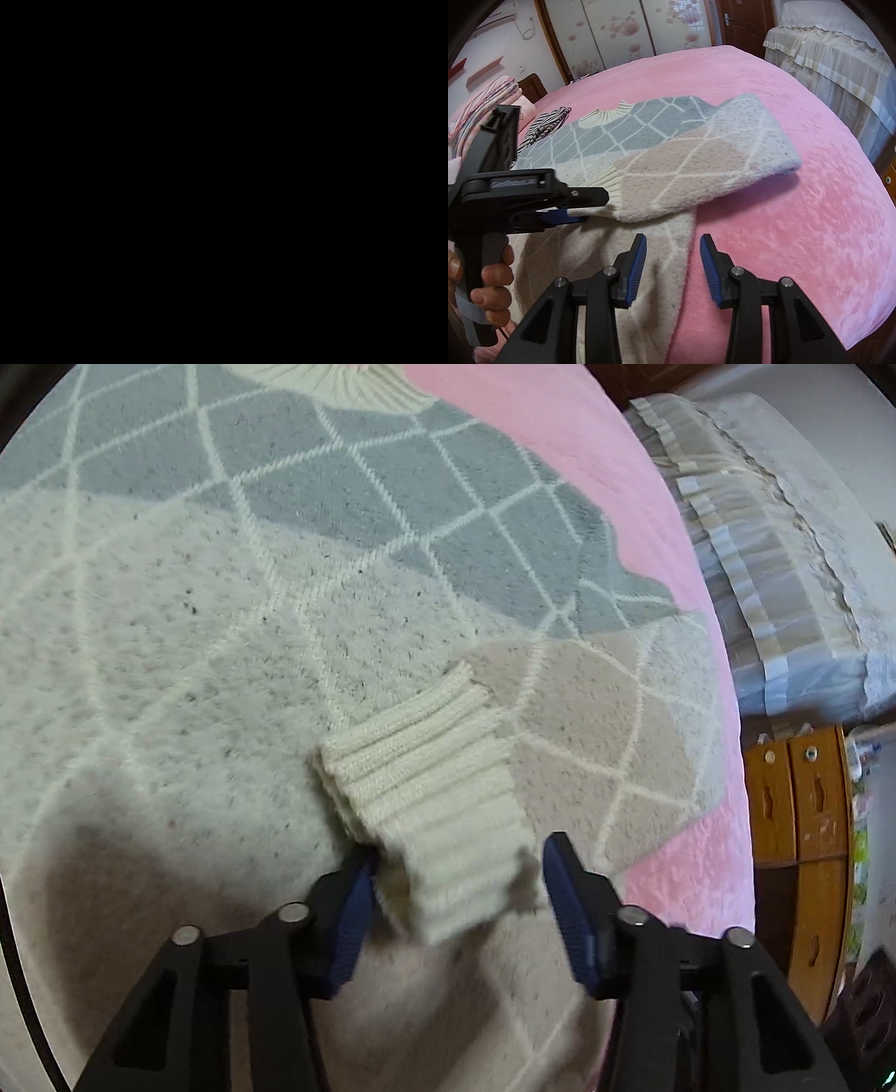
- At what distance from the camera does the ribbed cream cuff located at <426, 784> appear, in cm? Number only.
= 11.1
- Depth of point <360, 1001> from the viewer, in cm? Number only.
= 8.9
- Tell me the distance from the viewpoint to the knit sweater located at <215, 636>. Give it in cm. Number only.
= 9.3
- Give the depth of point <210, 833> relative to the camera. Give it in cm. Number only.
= 8.2
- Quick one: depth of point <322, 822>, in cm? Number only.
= 10.0
